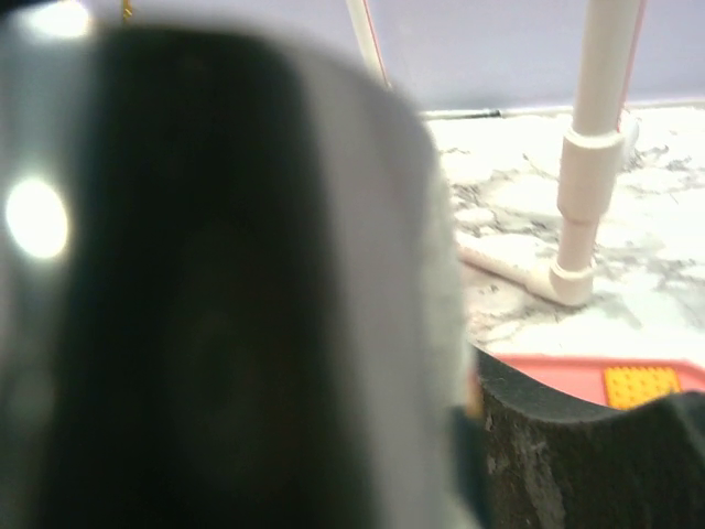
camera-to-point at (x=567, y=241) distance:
319 millimetres.
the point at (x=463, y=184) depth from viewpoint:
518 millimetres.
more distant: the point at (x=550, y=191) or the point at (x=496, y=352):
The point at (x=550, y=191).
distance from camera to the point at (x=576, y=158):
258 millimetres.
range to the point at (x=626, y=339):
343 millimetres.
